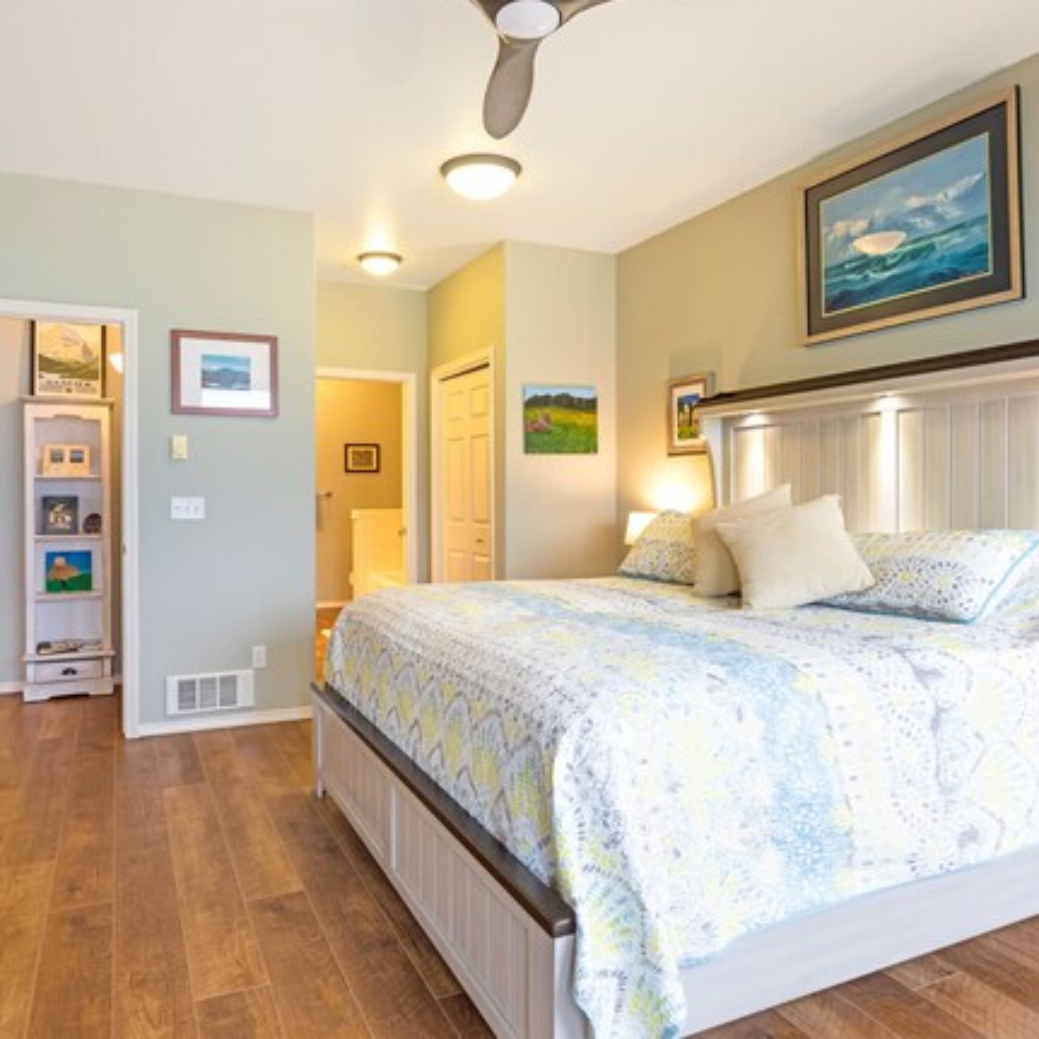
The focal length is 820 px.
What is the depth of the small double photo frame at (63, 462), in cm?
477.3
